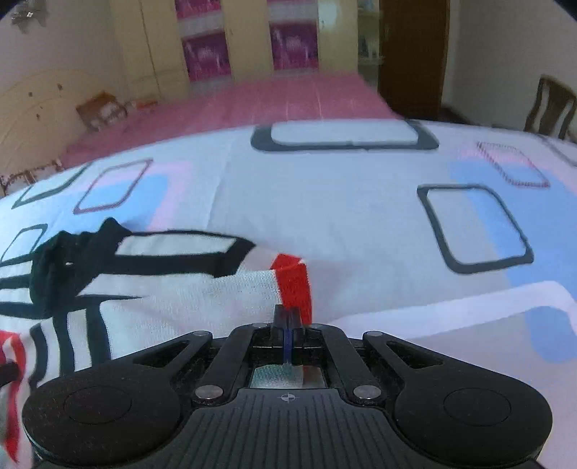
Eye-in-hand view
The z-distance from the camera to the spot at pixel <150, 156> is 13 in.
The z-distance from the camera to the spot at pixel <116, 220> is 9 in.
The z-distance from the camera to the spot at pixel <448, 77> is 86 in.
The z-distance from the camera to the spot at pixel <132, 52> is 62 in.
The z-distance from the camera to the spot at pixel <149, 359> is 3 in.
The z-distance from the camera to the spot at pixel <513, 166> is 10 in.
